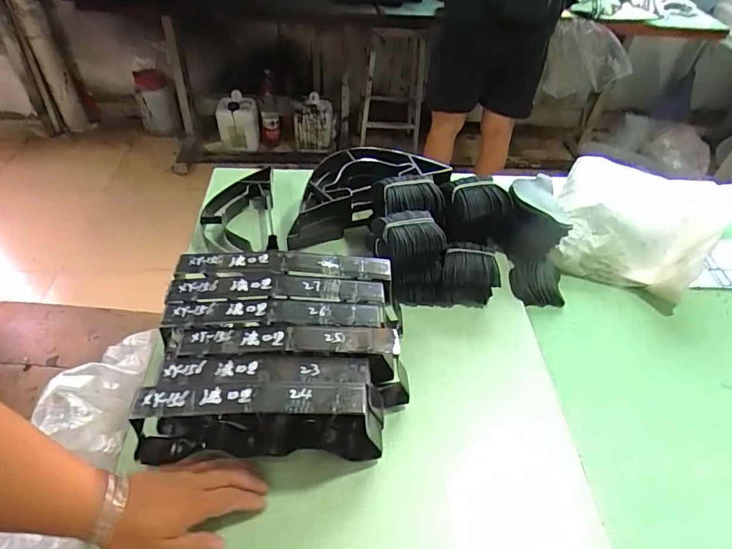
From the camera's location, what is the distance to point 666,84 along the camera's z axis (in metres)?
2.26

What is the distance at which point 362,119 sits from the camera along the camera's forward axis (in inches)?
87.06

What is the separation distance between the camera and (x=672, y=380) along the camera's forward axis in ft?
1.99

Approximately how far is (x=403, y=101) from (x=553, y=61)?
24.56 inches

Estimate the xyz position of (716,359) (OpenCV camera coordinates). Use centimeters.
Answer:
(49.6, 11.9, 64.1)

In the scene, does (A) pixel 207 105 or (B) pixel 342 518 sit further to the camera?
(A) pixel 207 105

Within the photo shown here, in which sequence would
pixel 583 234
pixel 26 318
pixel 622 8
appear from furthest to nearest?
pixel 622 8 → pixel 26 318 → pixel 583 234

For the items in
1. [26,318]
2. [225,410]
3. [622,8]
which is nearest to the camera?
[225,410]

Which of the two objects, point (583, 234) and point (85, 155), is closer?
point (583, 234)

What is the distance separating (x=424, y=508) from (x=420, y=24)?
52.79 inches

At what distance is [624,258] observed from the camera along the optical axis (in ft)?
2.38

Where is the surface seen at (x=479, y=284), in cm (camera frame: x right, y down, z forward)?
(16.4, 1.4, 65.5)

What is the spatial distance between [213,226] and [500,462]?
53.5 centimetres

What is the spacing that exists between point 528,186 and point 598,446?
0.40 metres

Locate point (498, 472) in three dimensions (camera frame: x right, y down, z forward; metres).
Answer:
(0.147, 0.220, 0.508)

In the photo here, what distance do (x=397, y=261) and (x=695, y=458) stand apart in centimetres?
42.7

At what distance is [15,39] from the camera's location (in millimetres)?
1583

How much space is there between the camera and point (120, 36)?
1.64 m

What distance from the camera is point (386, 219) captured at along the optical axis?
0.62 meters

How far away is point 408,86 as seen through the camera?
2601mm

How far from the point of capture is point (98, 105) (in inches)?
71.01

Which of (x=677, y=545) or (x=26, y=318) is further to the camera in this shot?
(x=26, y=318)

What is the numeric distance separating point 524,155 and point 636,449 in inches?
79.61
